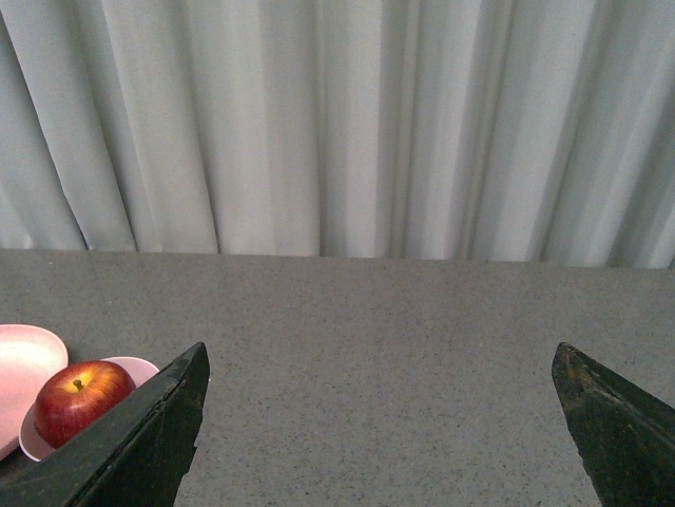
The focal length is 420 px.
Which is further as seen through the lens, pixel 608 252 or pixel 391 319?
pixel 608 252

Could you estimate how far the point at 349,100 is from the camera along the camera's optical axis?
596 millimetres

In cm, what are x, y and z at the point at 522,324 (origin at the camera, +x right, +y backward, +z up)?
(24.7, -56.0, -8.9)

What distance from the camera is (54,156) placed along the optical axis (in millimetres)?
619

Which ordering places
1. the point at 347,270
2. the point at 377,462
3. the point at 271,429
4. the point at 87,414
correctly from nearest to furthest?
the point at 87,414 < the point at 377,462 < the point at 271,429 < the point at 347,270

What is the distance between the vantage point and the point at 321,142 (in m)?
0.642

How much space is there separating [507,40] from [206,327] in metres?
0.568

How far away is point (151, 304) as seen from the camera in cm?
59.7

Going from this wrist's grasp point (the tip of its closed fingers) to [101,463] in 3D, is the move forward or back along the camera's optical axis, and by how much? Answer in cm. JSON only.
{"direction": "back", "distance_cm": 3.7}

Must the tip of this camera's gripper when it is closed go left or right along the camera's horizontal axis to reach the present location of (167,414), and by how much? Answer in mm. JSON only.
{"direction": "left", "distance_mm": 40}

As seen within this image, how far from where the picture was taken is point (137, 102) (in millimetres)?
572

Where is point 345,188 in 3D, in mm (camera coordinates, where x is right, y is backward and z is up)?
(12, -670, 111)

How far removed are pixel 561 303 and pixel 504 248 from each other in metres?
0.149

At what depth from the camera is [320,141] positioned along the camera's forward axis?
25.19 inches

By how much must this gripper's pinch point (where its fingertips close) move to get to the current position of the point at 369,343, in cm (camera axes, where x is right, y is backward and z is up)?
(3.2, -42.6, -8.4)

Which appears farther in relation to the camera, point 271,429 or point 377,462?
point 271,429

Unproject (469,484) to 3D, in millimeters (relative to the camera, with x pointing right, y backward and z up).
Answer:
(117, -369, -200)

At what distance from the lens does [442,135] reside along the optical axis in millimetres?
625

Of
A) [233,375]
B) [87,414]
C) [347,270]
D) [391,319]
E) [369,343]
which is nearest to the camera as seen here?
[87,414]

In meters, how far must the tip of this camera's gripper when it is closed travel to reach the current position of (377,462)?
0.333

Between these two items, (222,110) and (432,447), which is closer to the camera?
(432,447)

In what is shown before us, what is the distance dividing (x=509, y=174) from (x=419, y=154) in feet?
0.480

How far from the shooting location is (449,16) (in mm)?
545

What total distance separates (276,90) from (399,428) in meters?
0.453

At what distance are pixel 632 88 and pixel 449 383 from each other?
18.92 inches

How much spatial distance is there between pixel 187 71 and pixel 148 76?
0.172 ft

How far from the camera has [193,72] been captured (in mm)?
586
